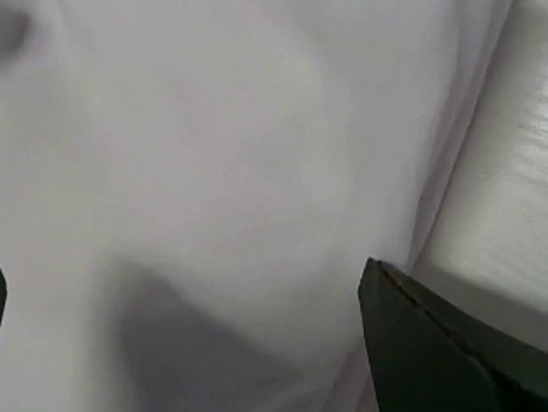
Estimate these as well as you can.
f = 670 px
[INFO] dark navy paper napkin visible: 0
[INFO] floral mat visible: 0
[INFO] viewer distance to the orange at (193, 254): not in the image
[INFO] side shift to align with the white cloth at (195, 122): right: 0.002 meters
